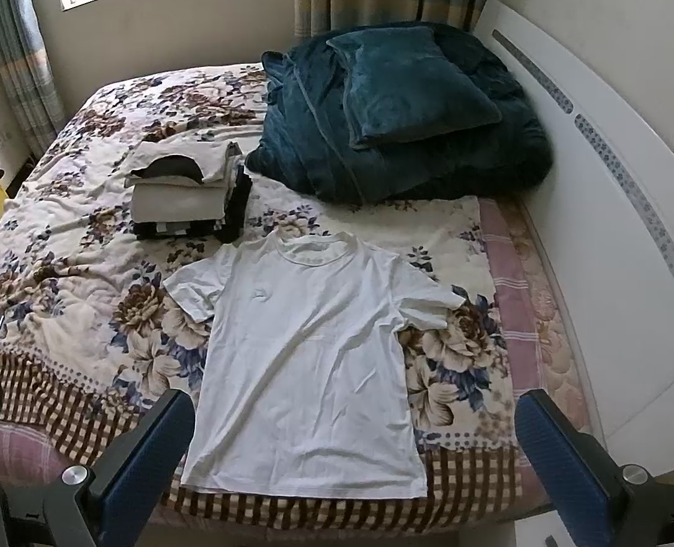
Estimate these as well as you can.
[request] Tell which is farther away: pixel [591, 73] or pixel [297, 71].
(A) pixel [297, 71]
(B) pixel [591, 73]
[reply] A
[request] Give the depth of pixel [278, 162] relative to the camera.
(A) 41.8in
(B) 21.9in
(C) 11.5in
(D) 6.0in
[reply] A
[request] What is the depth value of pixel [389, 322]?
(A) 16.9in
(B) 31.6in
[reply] B
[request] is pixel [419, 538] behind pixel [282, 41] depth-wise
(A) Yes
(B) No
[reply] B
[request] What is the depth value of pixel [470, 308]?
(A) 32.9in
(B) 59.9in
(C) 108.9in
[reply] A
